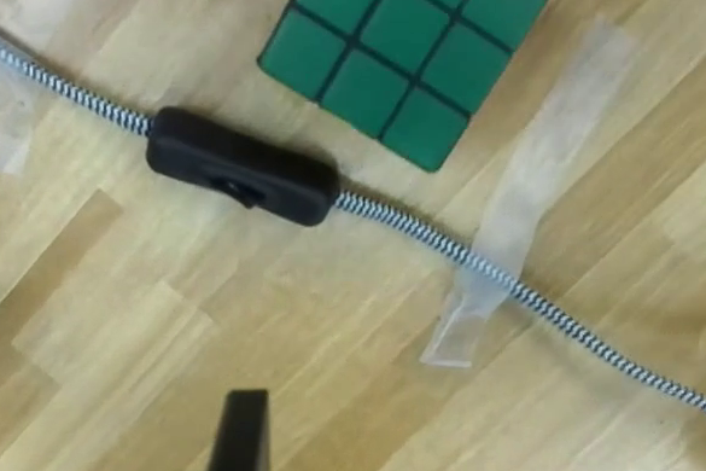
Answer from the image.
A person stands across from the camera looking straight at it. To that person, is the black inline switch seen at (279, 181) on the right or left side of the green-faced puzzle cube seen at (413, 12)?
=> right
Which way would a fan aimed from the black inline switch at the green-faced puzzle cube seen at (413, 12) push the air, right or left as seen by the camera?
=> right
Scrolling through this picture from its lower end, which of the black inline switch or the green-faced puzzle cube seen at (413, 12) do you come across first?
=> the black inline switch
